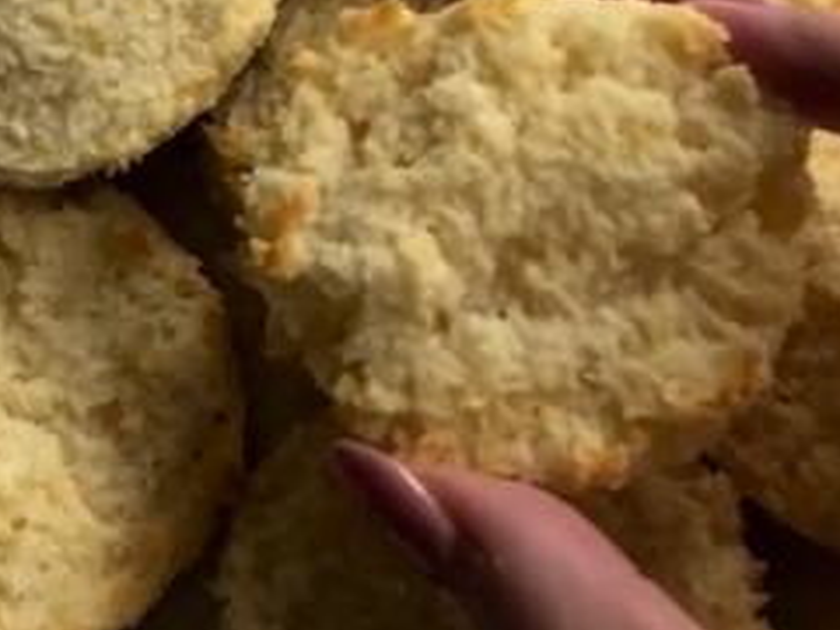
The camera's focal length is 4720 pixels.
The cookie at x=530, y=229 appears at a camera distance of 52.5 cm.
The surface at x=397, y=593 appears at a camera distance of 54.6 cm.
The surface at x=579, y=589 appears at a camera distance of 51.1 cm.
The surface at x=337, y=89 appears at a camera distance of 53.4 cm.
